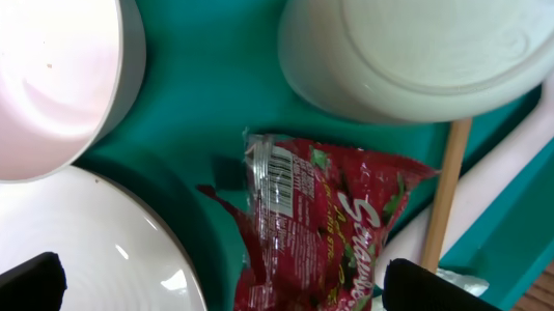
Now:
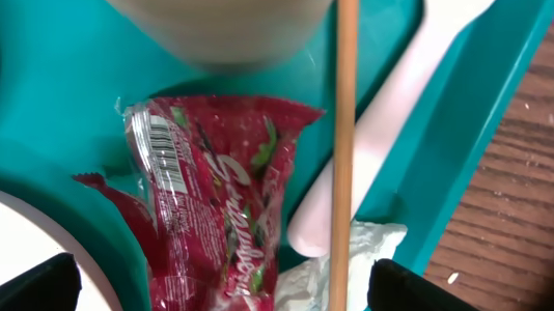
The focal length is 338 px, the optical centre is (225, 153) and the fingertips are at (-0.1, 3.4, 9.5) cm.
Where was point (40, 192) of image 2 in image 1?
[153, 189]
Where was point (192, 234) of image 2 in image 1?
[287, 252]
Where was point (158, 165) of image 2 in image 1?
[269, 188]
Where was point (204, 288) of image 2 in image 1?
[286, 302]
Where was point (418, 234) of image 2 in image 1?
[499, 291]
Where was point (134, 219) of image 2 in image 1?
[247, 234]
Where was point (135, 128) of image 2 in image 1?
[256, 153]
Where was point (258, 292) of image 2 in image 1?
out of view
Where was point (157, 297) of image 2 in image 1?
[242, 301]
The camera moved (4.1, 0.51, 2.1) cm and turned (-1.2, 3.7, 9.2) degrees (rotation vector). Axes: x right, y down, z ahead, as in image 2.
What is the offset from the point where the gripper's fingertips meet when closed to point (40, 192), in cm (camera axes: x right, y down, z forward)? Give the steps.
Same point in image 1: (153, 189)
Lens distortion: small
Without the rotation = (153, 189) rotated by (1.2, -3.7, -9.2) degrees = (136, 195)
Parallax in x = 136 - 40 = 96 px
Pixels from centre = 136 - 225 = -89 px
Depth = (focal length * move right - pixels from centre * move ahead) / parallax = (338 * 4.1 - (-89) * 2.1) / 96 = (1385.8 - (-186.9)) / 96 = 1572.7 / 96 = 16.4 cm
Right of the camera = (x - centre x) * depth / focal length = (40 - 225) * 16.4 / 338 = -9.0 cm
Down from the camera = (y - centre y) * depth / focal length = (192 - 153) * 16.4 / 338 = 1.9 cm
From the fingertips = (right, down, depth) - fingertips = (-9.0, 1.9, 16.4) - (-0.1, 3.4, 9.5) = (-8.9, -1.5, 6.9) cm
Between the fingers? no
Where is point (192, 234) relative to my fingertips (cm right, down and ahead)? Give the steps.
Same point in image 1: (287, 252)
Lens distortion: small
Without the rotation = (287, 252) rotated by (1.2, -3.7, -9.2) degrees = (279, 234)
Parallax in x = 279 - 192 = 87 px
Pixels from centre = 279 - 225 = 54 px
Depth = (focal length * move right - pixels from centre * move ahead) / parallax = (338 * 4.1 - 54 * 2.1) / 87 = (1385.8 - 113.4) / 87 = 1272.4 / 87 = 14.6 cm
Right of the camera = (x - centre x) * depth / focal length = (192 - 225) * 14.6 / 338 = -1.4 cm
Down from the camera = (y - centre y) * depth / focal length = (234 - 153) * 14.6 / 338 = 3.5 cm
From the fingertips = (right, down, depth) - fingertips = (-1.4, 3.5, 14.6) - (-0.1, 3.4, 9.5) = (-1.3, 0.1, 5.1) cm
Between the fingers? no
